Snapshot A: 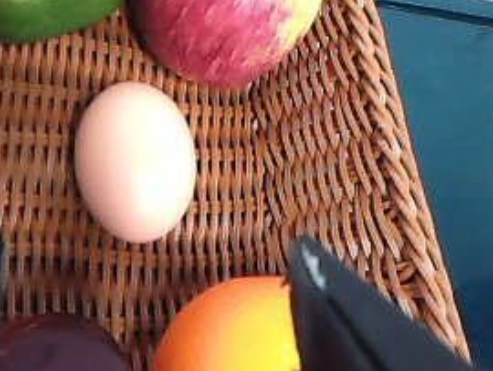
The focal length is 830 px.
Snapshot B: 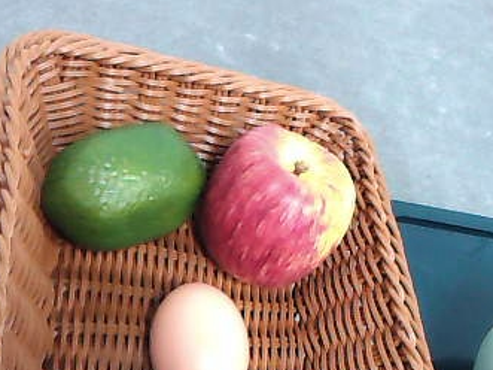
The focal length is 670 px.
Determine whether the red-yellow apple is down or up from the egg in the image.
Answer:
up
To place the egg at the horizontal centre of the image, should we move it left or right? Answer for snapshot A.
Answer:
right
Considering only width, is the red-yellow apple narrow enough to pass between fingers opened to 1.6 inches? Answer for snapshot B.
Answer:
No.
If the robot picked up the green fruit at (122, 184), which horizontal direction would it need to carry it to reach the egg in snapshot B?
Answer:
right
